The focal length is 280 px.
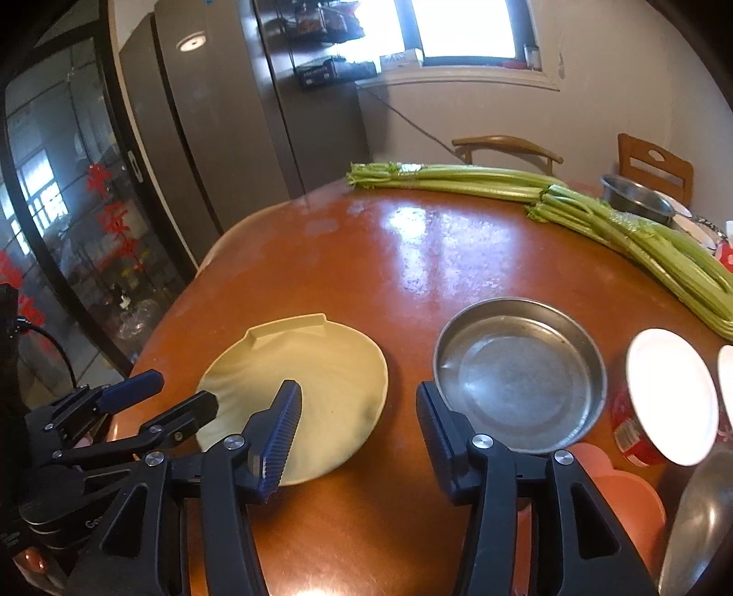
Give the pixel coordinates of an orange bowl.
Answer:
(628, 499)

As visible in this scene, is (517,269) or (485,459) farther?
(517,269)

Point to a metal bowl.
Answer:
(637,195)

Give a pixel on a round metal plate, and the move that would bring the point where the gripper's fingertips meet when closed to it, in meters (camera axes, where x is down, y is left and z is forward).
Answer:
[517, 371], offset (0.009, -0.120, 0.063)

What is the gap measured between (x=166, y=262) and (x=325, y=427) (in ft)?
5.94

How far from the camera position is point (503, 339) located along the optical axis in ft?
0.71

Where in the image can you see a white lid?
(659,399)

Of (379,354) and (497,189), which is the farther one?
(497,189)

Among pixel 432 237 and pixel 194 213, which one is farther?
pixel 194 213

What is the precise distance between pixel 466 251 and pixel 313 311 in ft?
0.63

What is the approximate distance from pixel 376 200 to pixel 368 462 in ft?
1.41

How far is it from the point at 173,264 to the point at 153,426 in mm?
1830

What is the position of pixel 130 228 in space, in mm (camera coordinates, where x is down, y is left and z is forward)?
(-478, 1307, 1145)

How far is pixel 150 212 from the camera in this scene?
125.2 centimetres

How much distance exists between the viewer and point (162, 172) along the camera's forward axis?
101.6 cm

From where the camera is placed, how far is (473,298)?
0.26 m

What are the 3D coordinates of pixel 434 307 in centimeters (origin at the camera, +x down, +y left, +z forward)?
(-0.5, -6.8, 26.0)

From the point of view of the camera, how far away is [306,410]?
0.646 feet

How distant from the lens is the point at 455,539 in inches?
4.66

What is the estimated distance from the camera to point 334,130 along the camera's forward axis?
969 millimetres

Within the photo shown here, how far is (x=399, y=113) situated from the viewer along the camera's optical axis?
1075 millimetres
